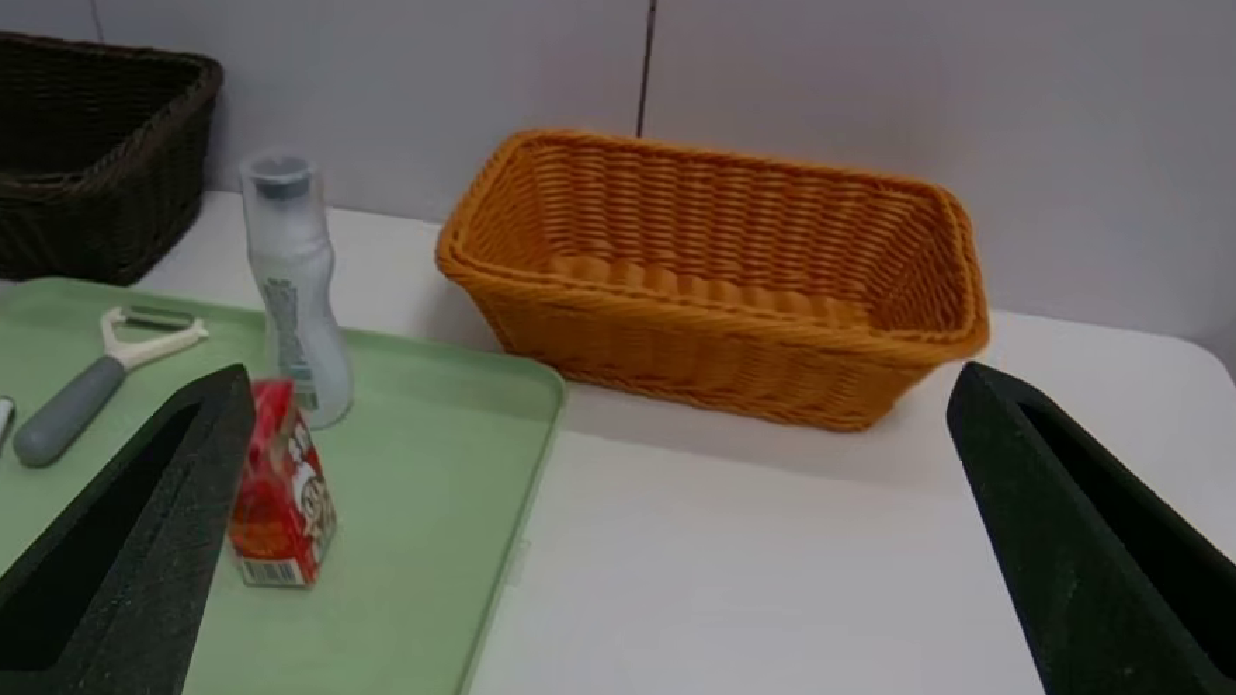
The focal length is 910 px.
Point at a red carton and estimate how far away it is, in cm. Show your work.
Position in the image: (284, 520)
Edges: (282, 381), (282, 586)
Size in pixels = 586 − 381 = 205 px
Physical size ≈ 9.6 cm
Distance from the camera = focal length × physical size ÷ size in pixels = 910 × 9.6 ÷ 205 = 42.6 cm
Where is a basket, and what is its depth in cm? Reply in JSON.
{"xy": [3, 136], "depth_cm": 71.8}
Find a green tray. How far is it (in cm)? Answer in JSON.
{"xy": [334, 667], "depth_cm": 40.0}
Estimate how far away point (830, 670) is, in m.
0.405
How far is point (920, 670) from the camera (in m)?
0.405
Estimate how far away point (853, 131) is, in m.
0.574
